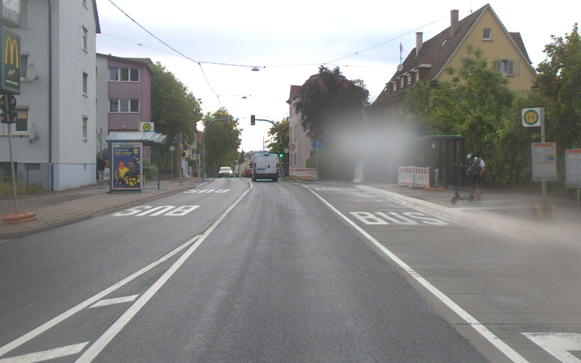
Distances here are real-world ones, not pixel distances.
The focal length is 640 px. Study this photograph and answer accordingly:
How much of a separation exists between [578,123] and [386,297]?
19180 mm

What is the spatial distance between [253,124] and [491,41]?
26.0 meters

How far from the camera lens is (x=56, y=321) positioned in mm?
6594

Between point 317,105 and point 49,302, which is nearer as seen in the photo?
point 49,302

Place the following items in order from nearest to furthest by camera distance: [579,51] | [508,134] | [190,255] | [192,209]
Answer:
1. [190,255]
2. [192,209]
3. [579,51]
4. [508,134]

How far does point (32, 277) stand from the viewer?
29.7 ft

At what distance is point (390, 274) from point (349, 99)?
58.0 metres

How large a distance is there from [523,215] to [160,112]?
57.8 metres

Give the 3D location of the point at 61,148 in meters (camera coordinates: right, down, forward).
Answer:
(-11.81, -1.62, 33.64)

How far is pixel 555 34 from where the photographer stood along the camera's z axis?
2342 cm

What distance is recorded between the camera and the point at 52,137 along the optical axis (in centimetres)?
3332

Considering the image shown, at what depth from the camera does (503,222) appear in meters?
14.5

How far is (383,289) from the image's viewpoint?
7924mm

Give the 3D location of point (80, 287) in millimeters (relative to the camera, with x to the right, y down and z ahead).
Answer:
(-2651, 1271, 8292)

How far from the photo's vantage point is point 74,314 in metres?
6.88

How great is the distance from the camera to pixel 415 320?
651cm

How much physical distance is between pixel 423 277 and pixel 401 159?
33.6 metres

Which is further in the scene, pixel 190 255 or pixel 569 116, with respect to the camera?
pixel 569 116

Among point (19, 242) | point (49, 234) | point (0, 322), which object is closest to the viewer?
point (0, 322)

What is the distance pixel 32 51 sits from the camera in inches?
1308

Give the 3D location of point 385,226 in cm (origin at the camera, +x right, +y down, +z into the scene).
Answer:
(232, 104, 1548)

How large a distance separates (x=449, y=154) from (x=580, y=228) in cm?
2390

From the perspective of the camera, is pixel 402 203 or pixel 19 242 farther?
pixel 402 203
